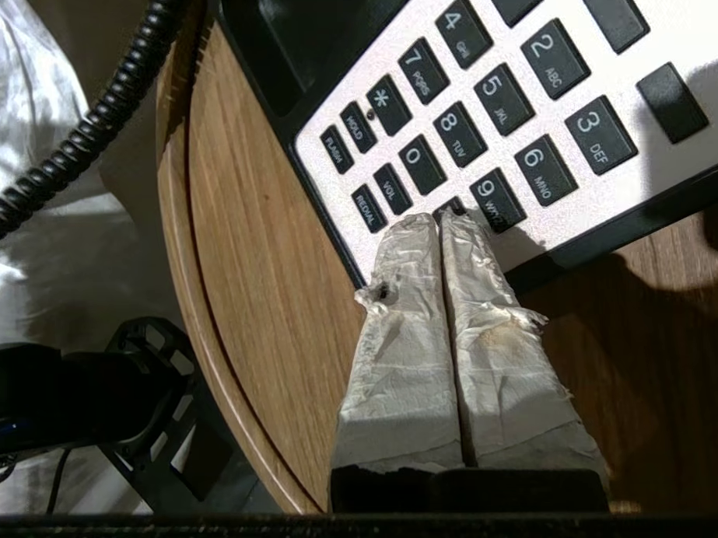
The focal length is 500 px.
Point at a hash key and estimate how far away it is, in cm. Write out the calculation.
Pixel: (597, 128)
Opposite edges: (584, 107), (617, 164)
Apparent size = sqrt((617 - 584)^2 + (164 - 107)^2) = 66 px
Actual size ≈ 1.4 cm
Depth = focal length * actual size / apparent size = 500 * 1.4 / 66 = 10.6 cm
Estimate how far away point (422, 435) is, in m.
0.071
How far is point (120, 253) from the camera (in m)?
0.511
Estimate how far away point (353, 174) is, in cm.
16.1
